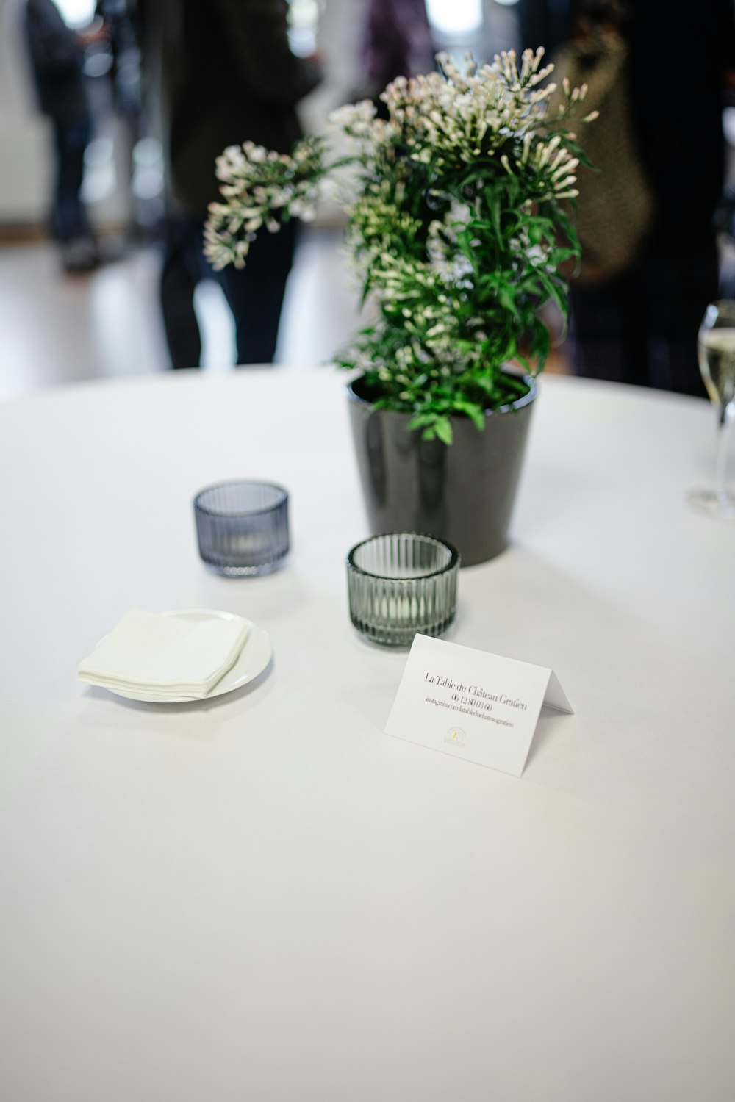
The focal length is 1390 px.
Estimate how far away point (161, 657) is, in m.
0.918
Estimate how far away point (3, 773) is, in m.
0.848
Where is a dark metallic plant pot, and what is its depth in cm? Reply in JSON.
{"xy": [442, 474], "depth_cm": 102.9}
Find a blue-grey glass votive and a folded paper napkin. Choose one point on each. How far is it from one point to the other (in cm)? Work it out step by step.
Blue-grey glass votive: pixel (402, 586), depth ~ 93.0 cm
Folded paper napkin: pixel (165, 654), depth ~ 92.0 cm
Difference in the image plane ~ 16.3 cm
Depth difference = 93.0 - 92.0 = 1.0 cm
Straight-line distance = sqrt(difference in the image plane**2 + depth difference**2) = sqrt(16.3**2 + 1.0**2) = 16.3 cm
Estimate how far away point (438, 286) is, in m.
0.977
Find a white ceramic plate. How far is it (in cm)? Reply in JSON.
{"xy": [236, 672], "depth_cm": 91.6}
